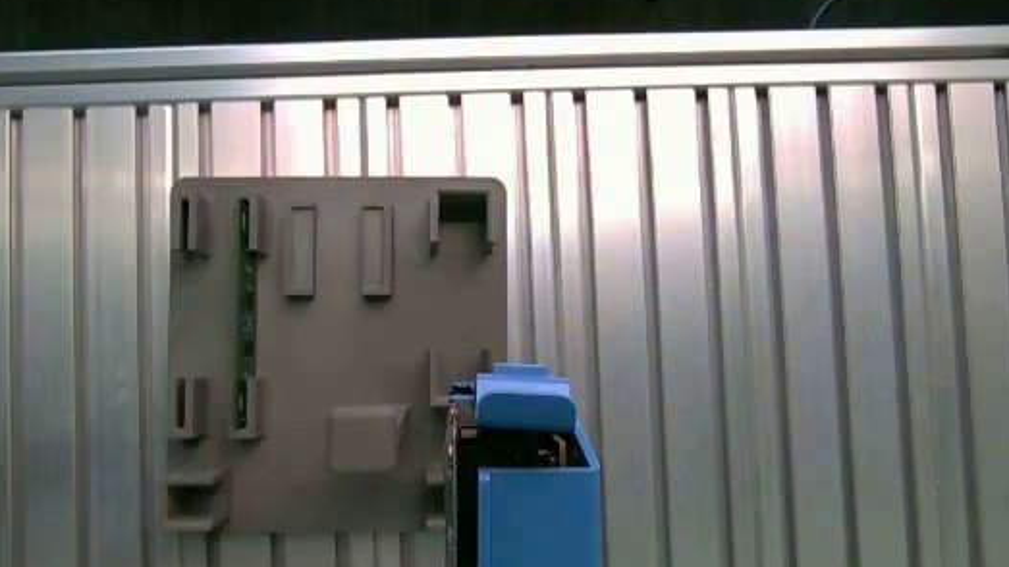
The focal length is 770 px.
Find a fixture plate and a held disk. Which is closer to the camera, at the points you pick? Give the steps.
Fixture plate: pixel (334, 350), depth ≈ 46.5 cm
Held disk: pixel (535, 513), depth ≈ 12.1 cm
Depths: 12.1 < 46.5
Closer: held disk
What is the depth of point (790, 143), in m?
0.49
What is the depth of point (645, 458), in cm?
47.7
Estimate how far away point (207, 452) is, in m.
0.46
